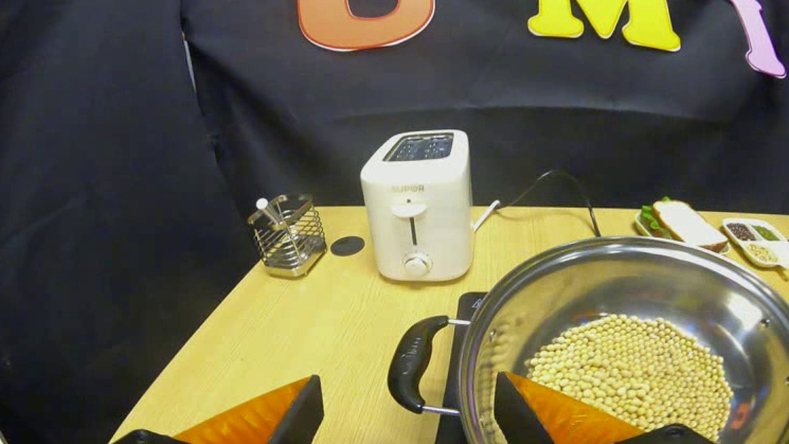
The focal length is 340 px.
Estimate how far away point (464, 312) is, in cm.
30.9
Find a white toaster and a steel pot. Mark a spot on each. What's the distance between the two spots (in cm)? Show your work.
White toaster: at (414, 174), depth ≈ 34.7 cm
Steel pot: at (650, 278), depth ≈ 23.7 cm
Gap in the image plane ≈ 23.2 cm
Depth gap = 34.7 - 23.7 = 11.0 cm
Distance = √(gap in the image plane² + depth gap²) = √(23.2² + 11.0²) = 25.7 cm
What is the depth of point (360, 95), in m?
0.596
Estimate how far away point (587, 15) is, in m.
0.458
